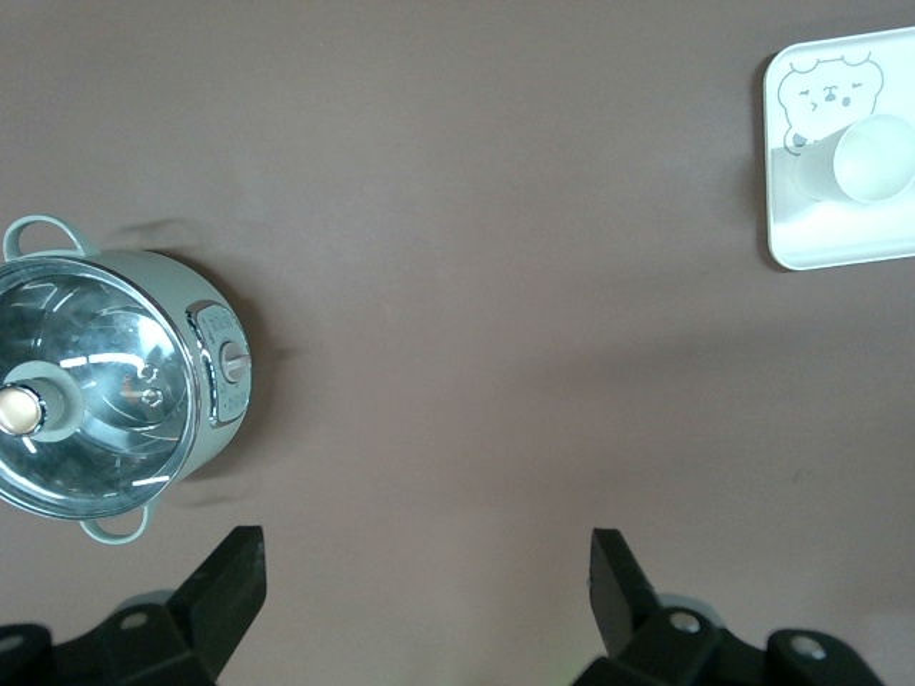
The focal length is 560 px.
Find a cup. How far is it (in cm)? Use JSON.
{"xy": [862, 163], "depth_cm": 52.1}
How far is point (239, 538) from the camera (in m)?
0.140
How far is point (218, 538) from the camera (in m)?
0.654
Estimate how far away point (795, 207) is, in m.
0.571
